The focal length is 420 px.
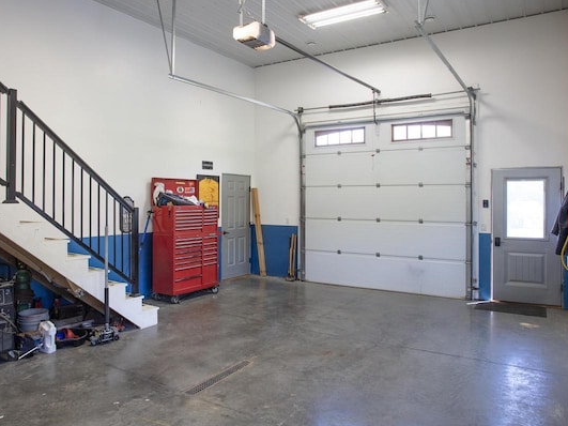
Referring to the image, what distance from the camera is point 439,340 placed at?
4.73 metres

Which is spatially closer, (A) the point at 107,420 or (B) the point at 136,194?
(A) the point at 107,420

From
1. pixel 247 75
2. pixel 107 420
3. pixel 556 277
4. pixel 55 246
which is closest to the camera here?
pixel 107 420

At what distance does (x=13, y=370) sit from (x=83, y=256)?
4.02 ft

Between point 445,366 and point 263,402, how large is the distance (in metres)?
1.84

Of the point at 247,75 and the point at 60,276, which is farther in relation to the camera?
the point at 247,75

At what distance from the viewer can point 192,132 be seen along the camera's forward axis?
7.24 m

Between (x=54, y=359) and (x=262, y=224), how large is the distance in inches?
199

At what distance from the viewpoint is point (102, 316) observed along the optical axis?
5.22 m

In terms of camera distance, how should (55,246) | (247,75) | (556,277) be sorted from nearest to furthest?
(55,246)
(556,277)
(247,75)

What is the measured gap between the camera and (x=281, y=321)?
5415mm

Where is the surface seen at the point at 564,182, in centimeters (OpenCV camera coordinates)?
(396, -44, 603)

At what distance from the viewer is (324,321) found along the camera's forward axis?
5441mm

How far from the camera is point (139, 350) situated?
4304mm

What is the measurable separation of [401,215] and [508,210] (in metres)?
1.60

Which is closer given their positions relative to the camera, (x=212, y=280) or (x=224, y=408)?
(x=224, y=408)

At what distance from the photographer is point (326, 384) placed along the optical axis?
11.8 feet

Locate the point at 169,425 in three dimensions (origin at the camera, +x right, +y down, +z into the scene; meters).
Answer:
(-0.79, 1.47, 2.89)

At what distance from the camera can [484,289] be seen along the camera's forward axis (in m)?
6.63

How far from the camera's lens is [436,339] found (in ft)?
15.7

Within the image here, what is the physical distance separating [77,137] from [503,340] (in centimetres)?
576

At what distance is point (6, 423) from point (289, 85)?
705cm

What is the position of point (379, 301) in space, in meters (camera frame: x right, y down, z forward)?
(1.48, 1.37, 6.58)
